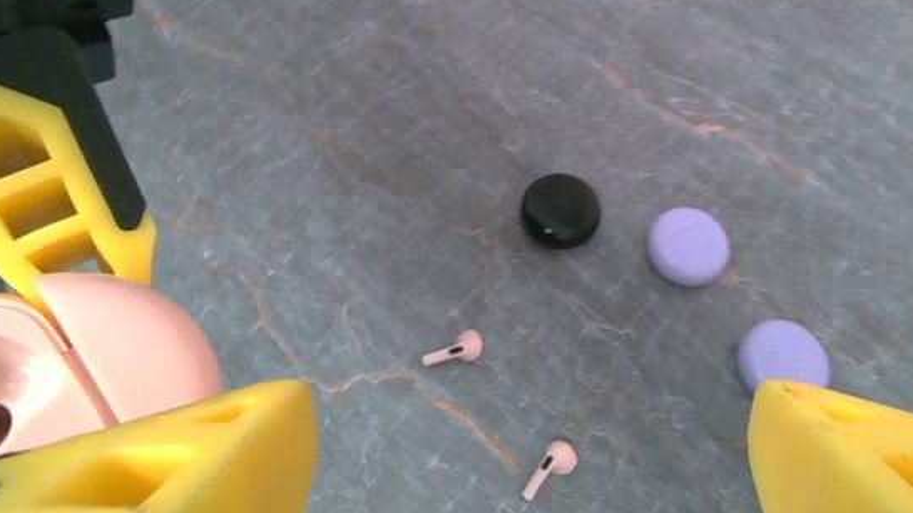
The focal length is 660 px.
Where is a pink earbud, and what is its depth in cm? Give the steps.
Pixel: (561, 460)
Endpoints: (524, 494), (571, 447)
Size in the image = sqrt((571 - 524)**2 + (494 - 447)**2) = 66 px
Physical size ~ 3.2 cm
Distance = focal length * physical size / size in the image = 660 * 3.2 / 66 = 32.0 cm
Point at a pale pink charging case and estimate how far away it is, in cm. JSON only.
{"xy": [132, 356], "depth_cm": 10.6}
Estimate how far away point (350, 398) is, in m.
0.34
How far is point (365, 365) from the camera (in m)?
0.35
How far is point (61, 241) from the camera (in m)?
0.12
